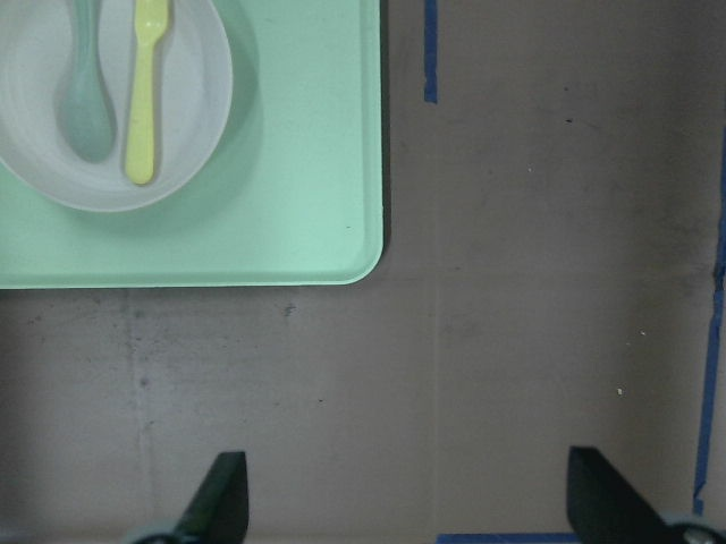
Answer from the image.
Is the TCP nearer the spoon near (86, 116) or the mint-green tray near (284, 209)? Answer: the mint-green tray
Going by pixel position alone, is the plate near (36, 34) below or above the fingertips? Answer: above
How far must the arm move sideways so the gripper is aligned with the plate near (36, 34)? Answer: left by 26.4 cm
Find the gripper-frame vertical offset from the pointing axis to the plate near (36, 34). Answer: up by 21.4 cm
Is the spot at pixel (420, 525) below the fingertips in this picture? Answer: yes
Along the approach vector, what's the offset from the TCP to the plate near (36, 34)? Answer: 25.8 cm
